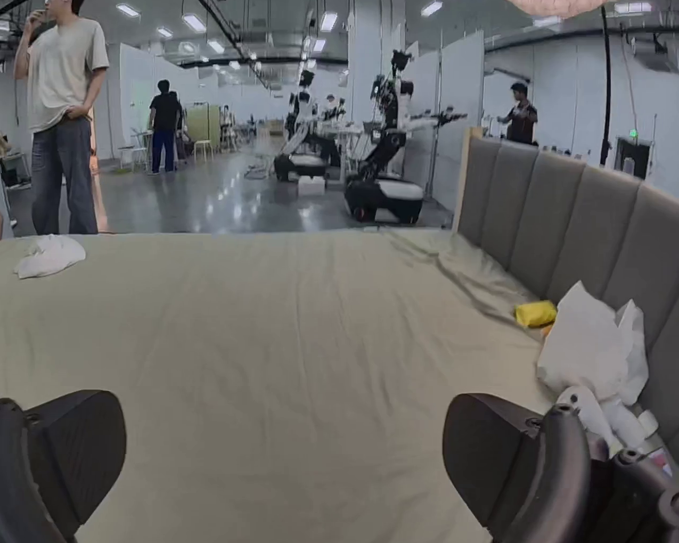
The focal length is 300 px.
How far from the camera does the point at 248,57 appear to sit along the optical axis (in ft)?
18.265

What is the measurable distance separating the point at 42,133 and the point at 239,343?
1695 millimetres

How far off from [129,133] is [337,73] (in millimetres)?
4860

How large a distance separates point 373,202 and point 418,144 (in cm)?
175.5

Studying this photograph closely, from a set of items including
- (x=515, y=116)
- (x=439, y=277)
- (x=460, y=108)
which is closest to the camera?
(x=439, y=277)

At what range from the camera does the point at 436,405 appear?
0.414 meters

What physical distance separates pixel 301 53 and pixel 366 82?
2335 millimetres

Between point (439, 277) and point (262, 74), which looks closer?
point (439, 277)

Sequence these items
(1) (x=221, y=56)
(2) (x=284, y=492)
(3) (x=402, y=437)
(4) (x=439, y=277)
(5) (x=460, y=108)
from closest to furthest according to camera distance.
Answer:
(2) (x=284, y=492) < (3) (x=402, y=437) < (4) (x=439, y=277) < (5) (x=460, y=108) < (1) (x=221, y=56)

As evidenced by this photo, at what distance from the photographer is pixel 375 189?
246.6 centimetres

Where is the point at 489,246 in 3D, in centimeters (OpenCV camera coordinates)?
(47.4, -7.2, 88.7)

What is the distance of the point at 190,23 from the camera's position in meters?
4.666

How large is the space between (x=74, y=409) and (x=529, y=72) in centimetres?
847.5

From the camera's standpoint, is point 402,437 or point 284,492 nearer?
point 284,492

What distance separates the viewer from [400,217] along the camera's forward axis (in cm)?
259.4

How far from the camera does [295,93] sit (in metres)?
3.477

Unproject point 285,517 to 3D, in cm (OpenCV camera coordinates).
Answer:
(-4.4, 26.6, 25.4)

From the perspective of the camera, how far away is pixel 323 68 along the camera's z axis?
575.4cm

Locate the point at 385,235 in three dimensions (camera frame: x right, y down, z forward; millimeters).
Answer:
(155, -119, 992)

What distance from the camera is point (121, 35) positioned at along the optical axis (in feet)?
13.581

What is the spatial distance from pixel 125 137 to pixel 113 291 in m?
6.649

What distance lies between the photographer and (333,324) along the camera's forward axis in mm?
563

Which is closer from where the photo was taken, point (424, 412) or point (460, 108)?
point (424, 412)
